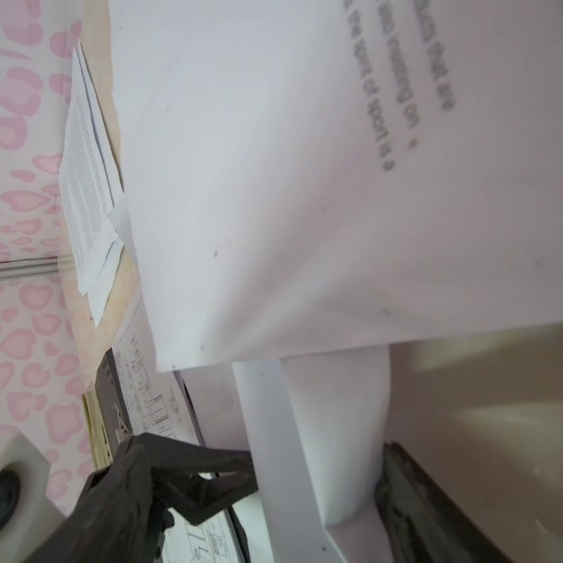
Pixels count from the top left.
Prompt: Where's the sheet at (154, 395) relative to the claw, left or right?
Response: left

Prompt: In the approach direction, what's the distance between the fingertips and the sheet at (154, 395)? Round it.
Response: 7 inches

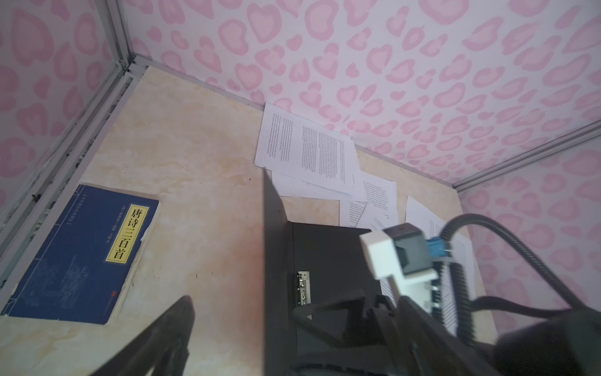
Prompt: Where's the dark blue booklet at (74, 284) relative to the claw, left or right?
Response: left

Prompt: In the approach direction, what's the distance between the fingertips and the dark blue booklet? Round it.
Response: 6 inches

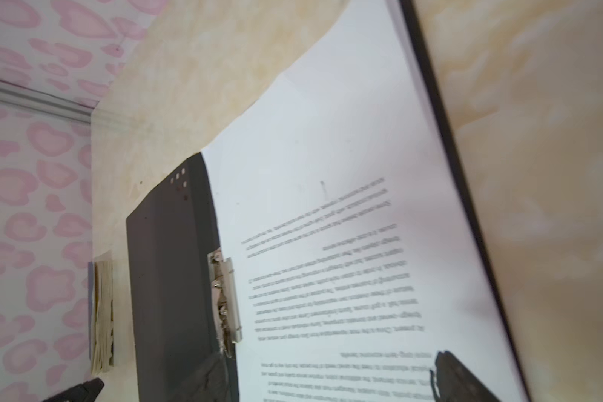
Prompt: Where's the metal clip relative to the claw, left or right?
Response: left

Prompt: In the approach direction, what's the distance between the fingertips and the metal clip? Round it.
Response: 4 inches

